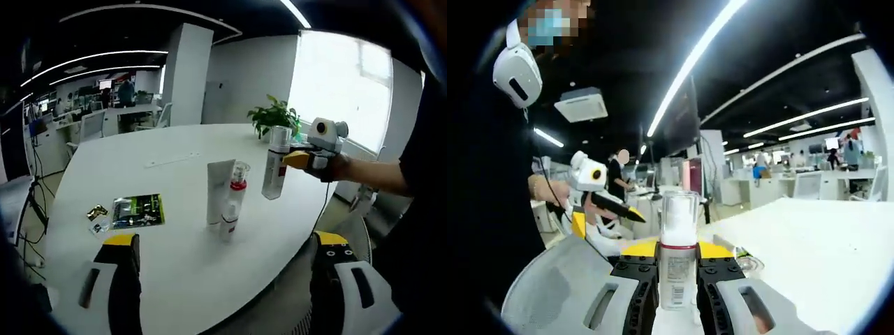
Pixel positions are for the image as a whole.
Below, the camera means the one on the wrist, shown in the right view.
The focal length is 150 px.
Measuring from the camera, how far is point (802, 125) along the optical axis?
386.5 centimetres

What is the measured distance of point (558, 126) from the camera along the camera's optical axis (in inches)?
118.05

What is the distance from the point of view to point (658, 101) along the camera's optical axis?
3144 millimetres

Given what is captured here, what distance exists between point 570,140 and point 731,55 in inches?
207.82

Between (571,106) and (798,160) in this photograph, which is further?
(798,160)

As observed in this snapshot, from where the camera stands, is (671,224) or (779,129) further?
(779,129)

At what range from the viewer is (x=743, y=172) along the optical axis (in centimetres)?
342.2

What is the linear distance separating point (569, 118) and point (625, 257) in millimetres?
3574

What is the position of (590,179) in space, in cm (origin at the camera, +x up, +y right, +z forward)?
(-1.2, -18.5, 26.8)

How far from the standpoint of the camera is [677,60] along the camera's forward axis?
1916 mm

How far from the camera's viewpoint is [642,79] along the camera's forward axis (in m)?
2.282

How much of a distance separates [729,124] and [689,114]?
4.817m

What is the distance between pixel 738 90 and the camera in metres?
2.896

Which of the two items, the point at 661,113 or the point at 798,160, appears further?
the point at 798,160

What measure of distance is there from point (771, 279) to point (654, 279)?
359mm

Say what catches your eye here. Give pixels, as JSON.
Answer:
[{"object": "table", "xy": [810, 241]}]

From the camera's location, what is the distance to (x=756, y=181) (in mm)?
2764

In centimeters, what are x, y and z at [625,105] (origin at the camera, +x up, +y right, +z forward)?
(163.6, -127.0, 305.1)
